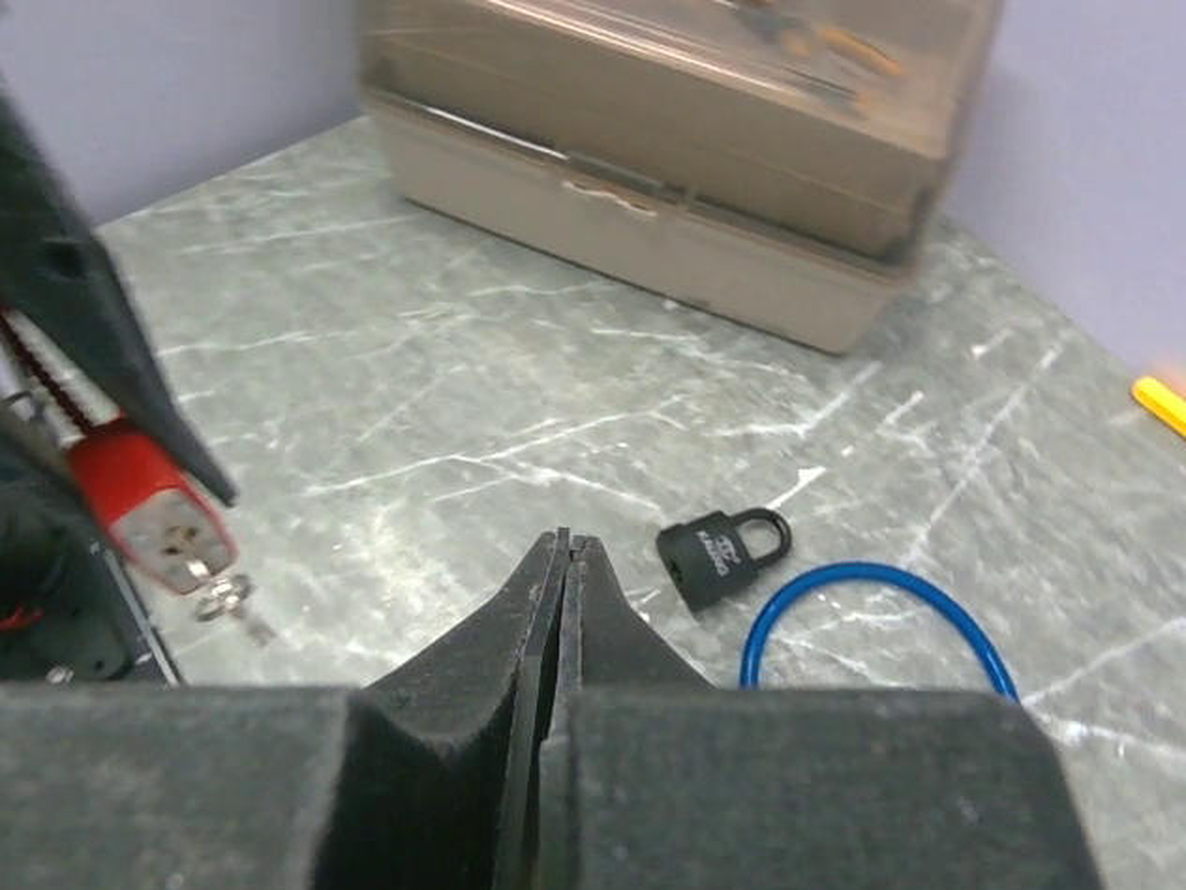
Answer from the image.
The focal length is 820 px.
**How big is the red lock at (147, 506) along its longest side?**
roughly 4.5 cm

**What's the depth to the red lock at (147, 506)?**
roughly 17.7 cm

